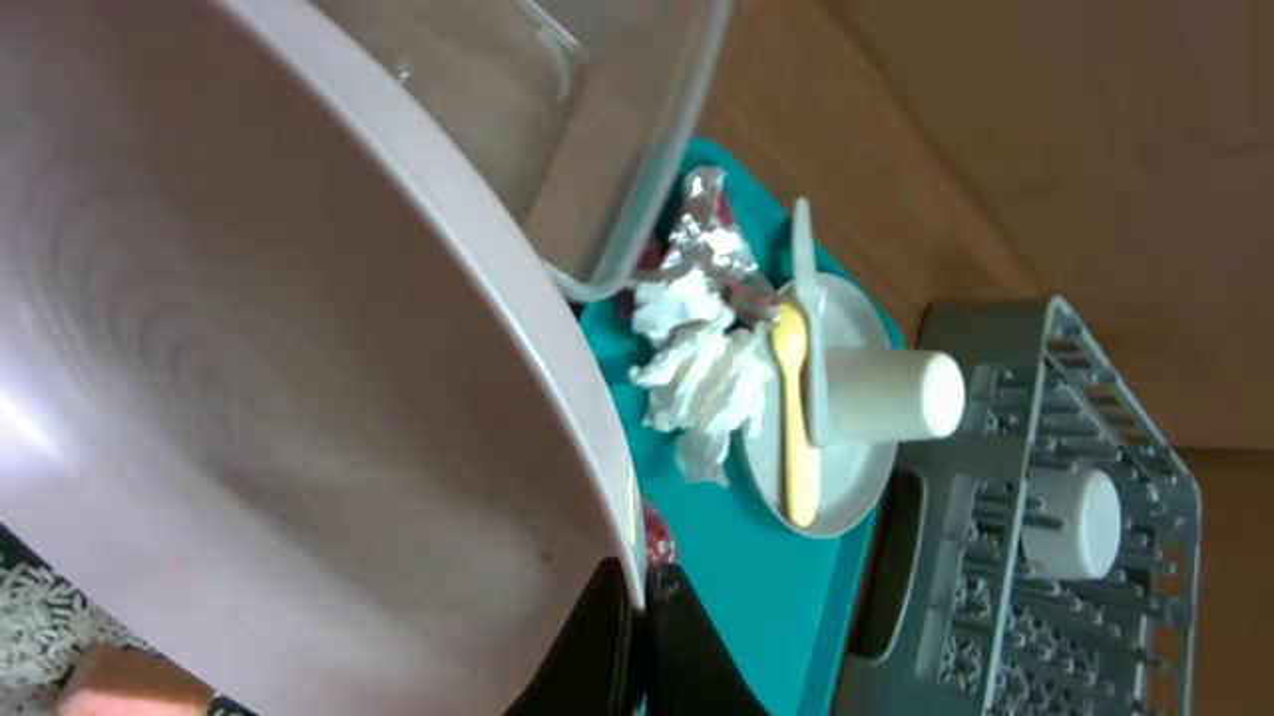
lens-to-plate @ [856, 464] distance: 19.8 inches.
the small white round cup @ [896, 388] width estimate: 2.4 inches.
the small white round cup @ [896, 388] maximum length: 3.5 inches.
